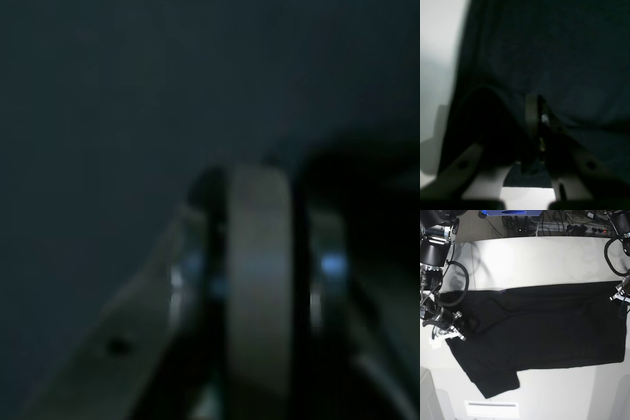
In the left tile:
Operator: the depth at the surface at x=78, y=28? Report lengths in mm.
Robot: Around 295 millimeters.
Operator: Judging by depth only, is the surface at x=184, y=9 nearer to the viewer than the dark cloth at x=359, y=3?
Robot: Nope.
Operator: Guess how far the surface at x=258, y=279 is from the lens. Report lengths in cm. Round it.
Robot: Around 9 centimeters.
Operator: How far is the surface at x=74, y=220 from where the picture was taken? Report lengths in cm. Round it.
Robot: Around 31 centimeters.
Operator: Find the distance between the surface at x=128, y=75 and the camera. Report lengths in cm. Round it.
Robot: Around 28 centimeters.
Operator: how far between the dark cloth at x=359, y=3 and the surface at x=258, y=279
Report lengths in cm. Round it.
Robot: Around 13 centimeters.
